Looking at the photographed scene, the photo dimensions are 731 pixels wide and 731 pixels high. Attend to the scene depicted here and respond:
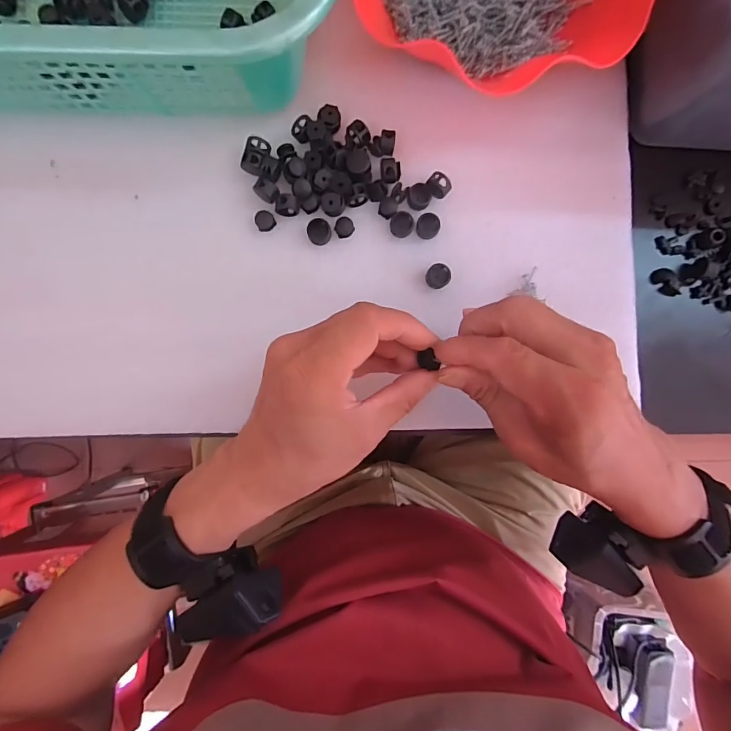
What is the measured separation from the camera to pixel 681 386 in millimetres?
320

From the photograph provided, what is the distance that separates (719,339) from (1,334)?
1.754 feet

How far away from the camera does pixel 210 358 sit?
31.5 centimetres

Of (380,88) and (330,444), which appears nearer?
(330,444)

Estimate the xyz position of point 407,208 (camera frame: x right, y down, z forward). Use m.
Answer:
(0.030, -0.114, 0.304)

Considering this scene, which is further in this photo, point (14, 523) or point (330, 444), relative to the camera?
point (14, 523)

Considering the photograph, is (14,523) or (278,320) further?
(14,523)

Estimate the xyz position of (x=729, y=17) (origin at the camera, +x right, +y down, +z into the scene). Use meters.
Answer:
(0.199, -0.191, 0.227)

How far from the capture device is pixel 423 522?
1.298 feet

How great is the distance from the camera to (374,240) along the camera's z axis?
30.7 centimetres

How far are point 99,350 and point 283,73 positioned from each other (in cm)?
23.1

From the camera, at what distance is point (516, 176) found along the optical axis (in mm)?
311

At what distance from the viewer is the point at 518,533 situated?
0.430m

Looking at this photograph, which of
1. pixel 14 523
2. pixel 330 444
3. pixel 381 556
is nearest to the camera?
pixel 330 444

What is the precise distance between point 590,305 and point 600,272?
2.6cm

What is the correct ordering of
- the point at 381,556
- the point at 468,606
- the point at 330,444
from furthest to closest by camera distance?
the point at 381,556 → the point at 468,606 → the point at 330,444

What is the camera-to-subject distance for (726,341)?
1.074ft

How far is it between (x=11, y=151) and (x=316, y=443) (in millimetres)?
300

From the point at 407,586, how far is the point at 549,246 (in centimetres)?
26.7

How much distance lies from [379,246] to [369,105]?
4.09 inches

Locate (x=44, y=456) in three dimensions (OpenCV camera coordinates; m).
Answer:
(-0.726, 0.207, 0.948)

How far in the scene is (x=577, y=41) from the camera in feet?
0.925

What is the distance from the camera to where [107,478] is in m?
1.018
